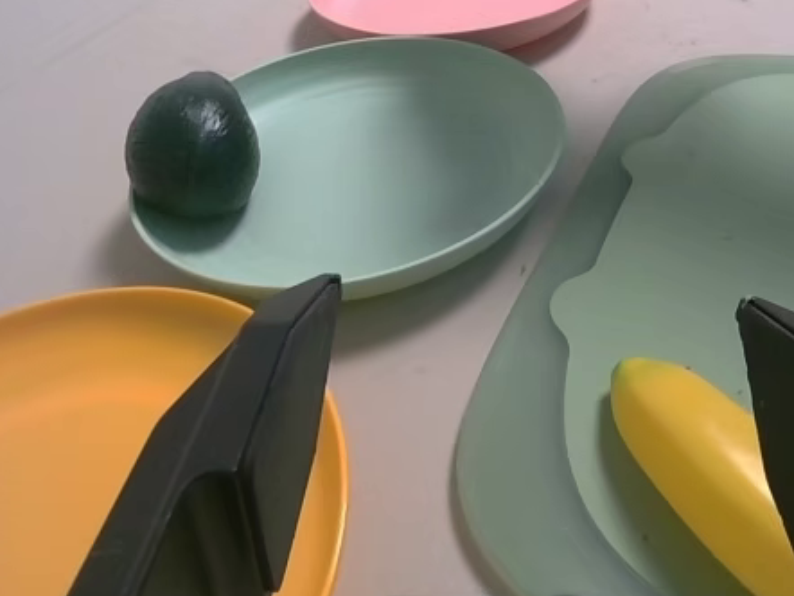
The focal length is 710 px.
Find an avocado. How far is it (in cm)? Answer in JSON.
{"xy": [191, 137], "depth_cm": 29.9}
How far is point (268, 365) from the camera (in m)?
0.093
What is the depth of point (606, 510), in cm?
20.9
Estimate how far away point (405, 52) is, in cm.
39.3
